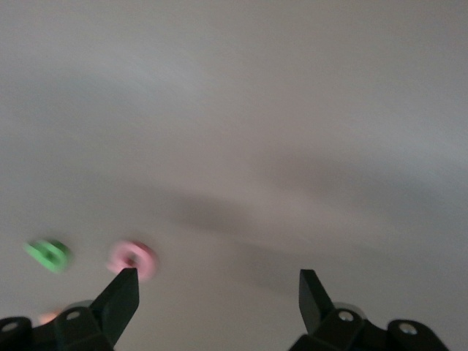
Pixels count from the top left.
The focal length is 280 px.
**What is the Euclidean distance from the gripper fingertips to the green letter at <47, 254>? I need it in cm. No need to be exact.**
19 cm

